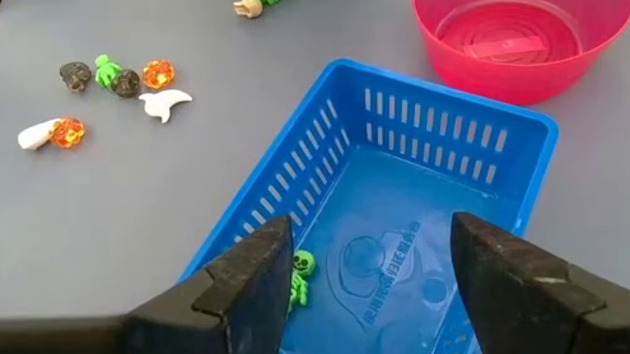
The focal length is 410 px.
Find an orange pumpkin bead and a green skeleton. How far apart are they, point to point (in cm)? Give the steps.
Orange pumpkin bead: at (69, 129), depth ≈ 29.9 cm
Green skeleton: at (303, 259), depth ≈ 21.1 cm
Offset in the image plane ≈ 19.1 cm
Depth offset = 29.9 − 21.1 = 8.8 cm
Total distance = √(offset in the image plane² + depth offset²) = √(19.1² + 8.8²) = 21.0 cm
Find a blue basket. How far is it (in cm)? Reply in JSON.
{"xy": [397, 152], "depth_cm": 24.0}
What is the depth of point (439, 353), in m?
0.179
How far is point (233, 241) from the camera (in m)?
0.184
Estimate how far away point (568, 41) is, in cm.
26.0
